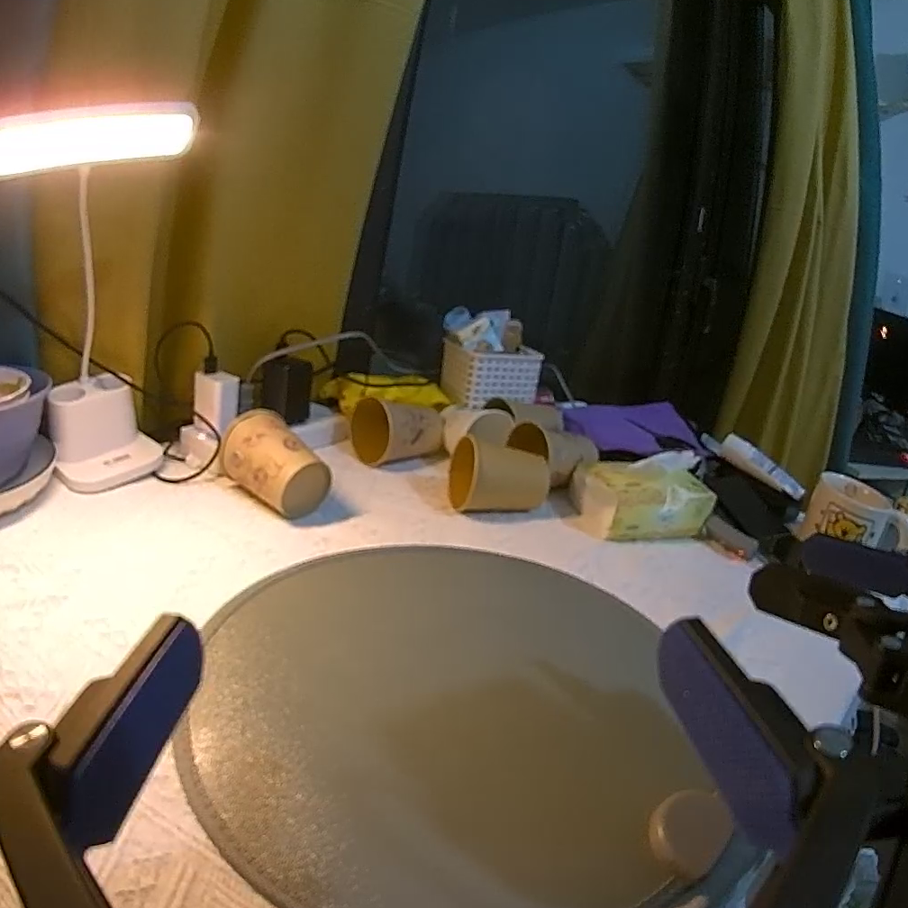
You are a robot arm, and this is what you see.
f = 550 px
Were this image turned on its side clockwise, would the yellow tissue pack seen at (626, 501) be shown above or below the brown paper cup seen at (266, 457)?
a: above b: below
b: below
Which would survive longer if the image were gradually cropped from the left: the yellow tissue pack or the brown paper cup?
a: the yellow tissue pack b: the brown paper cup
a: the yellow tissue pack
